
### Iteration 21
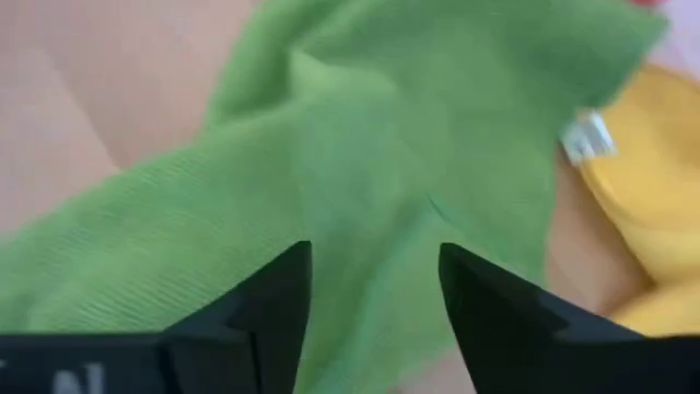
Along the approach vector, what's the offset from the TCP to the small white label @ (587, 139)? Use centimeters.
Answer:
7.4
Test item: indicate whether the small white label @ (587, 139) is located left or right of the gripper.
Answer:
right

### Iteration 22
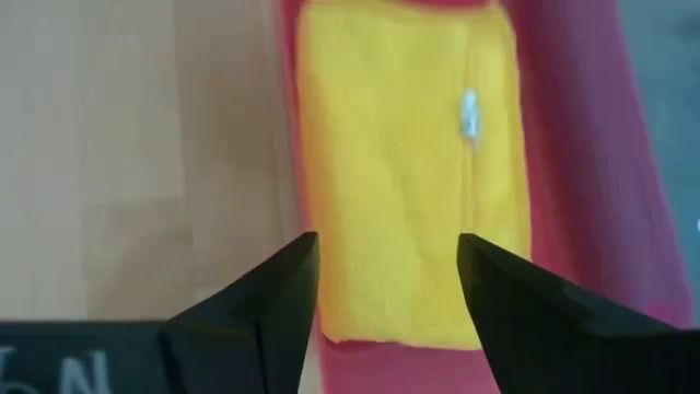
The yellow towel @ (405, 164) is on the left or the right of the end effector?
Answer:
right

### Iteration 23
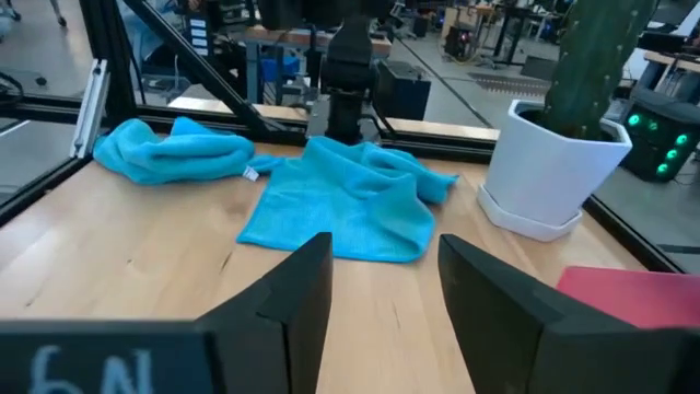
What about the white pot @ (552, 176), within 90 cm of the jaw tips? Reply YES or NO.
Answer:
YES

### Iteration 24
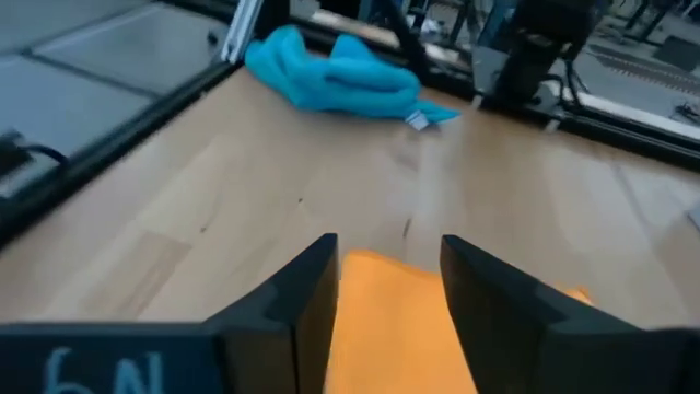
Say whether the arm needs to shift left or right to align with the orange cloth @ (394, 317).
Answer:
right

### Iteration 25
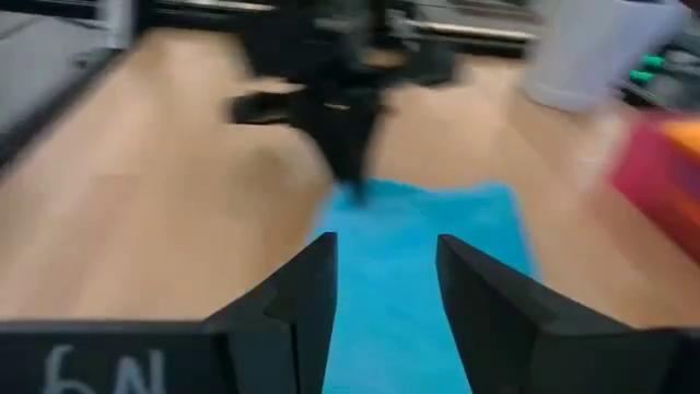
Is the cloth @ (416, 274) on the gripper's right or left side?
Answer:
right
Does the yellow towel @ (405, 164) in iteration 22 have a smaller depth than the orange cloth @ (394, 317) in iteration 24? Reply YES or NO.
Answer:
YES
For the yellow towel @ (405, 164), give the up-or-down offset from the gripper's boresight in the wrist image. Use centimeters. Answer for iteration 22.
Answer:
up: 1.4
